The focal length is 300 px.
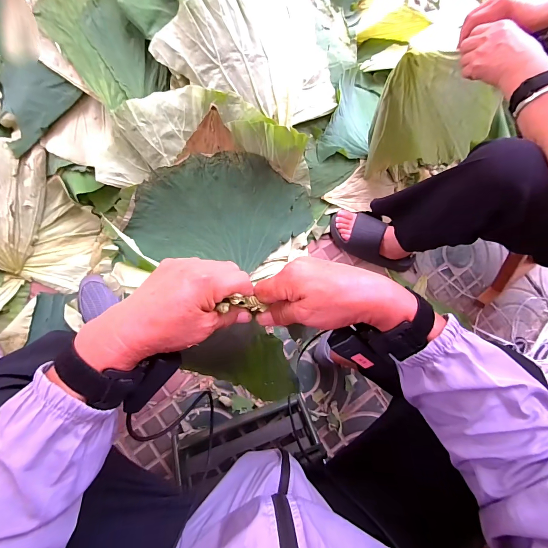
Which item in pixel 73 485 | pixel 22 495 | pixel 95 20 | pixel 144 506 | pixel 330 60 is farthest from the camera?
pixel 330 60

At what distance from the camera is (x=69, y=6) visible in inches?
24.13

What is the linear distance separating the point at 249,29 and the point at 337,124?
1.011 feet

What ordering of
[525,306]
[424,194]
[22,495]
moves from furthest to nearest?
[525,306] > [424,194] > [22,495]

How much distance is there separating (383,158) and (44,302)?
970 millimetres

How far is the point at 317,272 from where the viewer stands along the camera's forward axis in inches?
11.49

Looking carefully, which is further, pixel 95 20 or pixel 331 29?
pixel 331 29

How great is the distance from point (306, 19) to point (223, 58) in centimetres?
23.6

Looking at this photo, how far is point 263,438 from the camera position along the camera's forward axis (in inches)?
30.91

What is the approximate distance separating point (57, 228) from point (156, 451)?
2.033ft

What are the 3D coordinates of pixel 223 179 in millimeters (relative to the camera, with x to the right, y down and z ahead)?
(-125, -234, 739)

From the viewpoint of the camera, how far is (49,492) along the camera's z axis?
0.235m

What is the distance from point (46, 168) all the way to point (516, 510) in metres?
0.990

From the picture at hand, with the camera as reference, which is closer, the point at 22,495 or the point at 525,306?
the point at 22,495

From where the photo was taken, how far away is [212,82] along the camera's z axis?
63.8cm

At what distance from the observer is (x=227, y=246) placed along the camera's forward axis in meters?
0.803

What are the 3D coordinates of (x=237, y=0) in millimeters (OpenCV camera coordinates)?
(-73, -544, 598)

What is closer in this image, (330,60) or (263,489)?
(263,489)

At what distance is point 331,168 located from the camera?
2.743 feet

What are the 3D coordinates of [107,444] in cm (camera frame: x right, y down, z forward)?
(-15.8, 16.1, 28.4)

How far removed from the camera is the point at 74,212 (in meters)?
0.772

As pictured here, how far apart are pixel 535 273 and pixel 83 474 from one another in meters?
1.187

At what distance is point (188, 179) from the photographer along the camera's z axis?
72.0 centimetres
